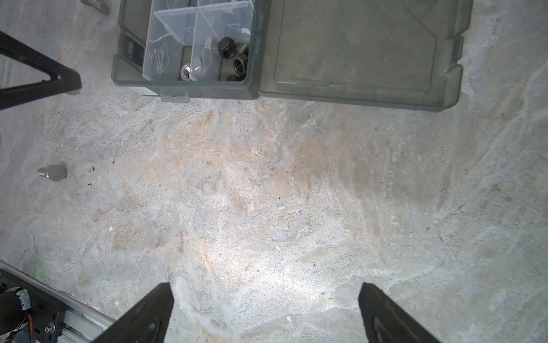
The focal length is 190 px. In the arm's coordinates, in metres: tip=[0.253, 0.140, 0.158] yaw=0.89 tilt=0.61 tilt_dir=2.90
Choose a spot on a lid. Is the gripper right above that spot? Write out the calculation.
Lid: at (377, 53)
Where the gripper would land: (296, 237)
Offset right in the picture ≈ 0.095 m
Offset up in the picture ≈ 0.196 m
Picture right, in the arm's axes = (cos(yaw), sin(yaw)) = (cos(0.89), sin(0.89)) = (0.629, 0.777)
Picture up, in the arm's axes = (-sin(yaw), cos(yaw)) = (-0.777, 0.629)
Move = offset right * picture right + offset up * picture up = 0.095 * (0.629, 0.777) + 0.196 * (-0.777, 0.629) = (-0.093, 0.197) m
New position = tip + move = (0.253, 0.140) + (-0.093, 0.197) = (0.160, 0.337) m
Distance to move = sqrt((-0.093)^2 + 0.197^2) = 0.218 m
Lined up (within 0.02 m)? 0.218 >= 0.02, so no
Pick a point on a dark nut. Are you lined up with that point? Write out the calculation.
Dark nut: at (227, 44)
Where the gripper would land: (296, 237)
Offset right in the picture ≈ -0.079 m
Offset up in the picture ≈ 0.225 m
Picture right, in the arm's axes = (cos(yaw), sin(yaw)) = (cos(0.89), sin(0.89)) = (0.629, 0.777)
Picture up, in the arm's axes = (-sin(yaw), cos(yaw)) = (-0.777, 0.629)
Move = offset right * picture right + offset up * picture up = -0.079 * (0.629, 0.777) + 0.225 * (-0.777, 0.629) = (-0.225, 0.080) m
New position = tip + move = (0.253, 0.140) + (-0.225, 0.080) = (0.028, 0.220) m
Distance to move = sqrt((-0.225)^2 + 0.080^2) = 0.239 m
Lined up (within 0.02 m)? 0.239 >= 0.02, so no
